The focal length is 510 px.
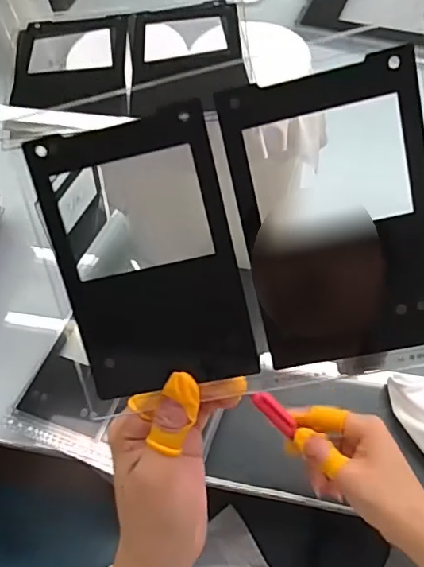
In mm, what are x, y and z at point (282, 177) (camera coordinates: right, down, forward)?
(62, -90, 442)

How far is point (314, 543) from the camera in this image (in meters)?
0.607

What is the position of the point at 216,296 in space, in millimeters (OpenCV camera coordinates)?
(3, 7, 260)

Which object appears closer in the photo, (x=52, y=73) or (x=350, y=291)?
(x=350, y=291)

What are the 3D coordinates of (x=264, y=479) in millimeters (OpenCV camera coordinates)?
(58, 212, 541)

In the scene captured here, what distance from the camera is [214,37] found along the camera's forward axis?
17.60 inches

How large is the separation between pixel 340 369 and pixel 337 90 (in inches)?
17.16

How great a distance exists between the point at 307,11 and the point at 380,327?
75.9cm

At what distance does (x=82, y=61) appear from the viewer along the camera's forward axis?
44.1 centimetres

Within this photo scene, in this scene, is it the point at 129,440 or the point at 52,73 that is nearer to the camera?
the point at 129,440

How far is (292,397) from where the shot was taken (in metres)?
0.560

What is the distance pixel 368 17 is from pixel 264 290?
73.9cm

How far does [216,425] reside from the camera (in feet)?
1.620

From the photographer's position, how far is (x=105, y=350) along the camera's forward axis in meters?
0.279

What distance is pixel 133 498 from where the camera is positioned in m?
0.266

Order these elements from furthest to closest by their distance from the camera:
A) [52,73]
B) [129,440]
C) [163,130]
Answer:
[52,73] > [129,440] > [163,130]

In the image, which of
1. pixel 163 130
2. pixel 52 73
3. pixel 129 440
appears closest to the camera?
pixel 163 130

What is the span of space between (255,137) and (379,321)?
0.221m

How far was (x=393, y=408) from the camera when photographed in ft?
1.607

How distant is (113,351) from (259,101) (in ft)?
0.484

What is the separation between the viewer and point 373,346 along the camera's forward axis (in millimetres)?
257

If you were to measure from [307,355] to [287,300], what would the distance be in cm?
3.1
